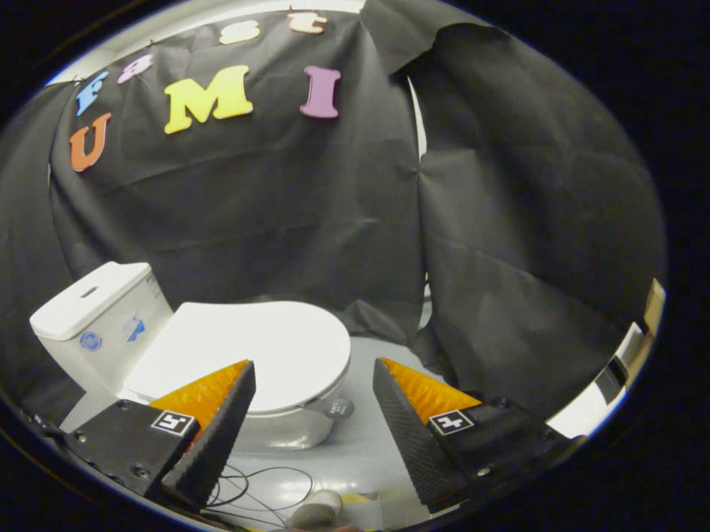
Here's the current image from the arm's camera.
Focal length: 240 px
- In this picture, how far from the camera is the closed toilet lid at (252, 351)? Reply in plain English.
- The closed toilet lid at (252, 351) has a depth from the camera of 0.388 metres.
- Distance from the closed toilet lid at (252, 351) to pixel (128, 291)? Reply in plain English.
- The vector from pixel (128, 291) to the closed toilet lid at (252, 351) has a length of 0.345 metres.
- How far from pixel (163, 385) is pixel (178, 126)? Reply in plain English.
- In the real scene, pixel (178, 126) and pixel (163, 385) are separated by 1.070 metres, point to point.
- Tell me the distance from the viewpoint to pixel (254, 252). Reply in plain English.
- In camera coordinates, pixel (254, 252) has a depth of 0.974 metres.
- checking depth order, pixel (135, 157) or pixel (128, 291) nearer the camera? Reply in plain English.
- Of pixel (135, 157) and pixel (128, 291), the camera is closer to pixel (128, 291).
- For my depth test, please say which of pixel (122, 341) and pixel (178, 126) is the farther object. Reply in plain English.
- As for pixel (122, 341) and pixel (178, 126), the farther away is pixel (178, 126).
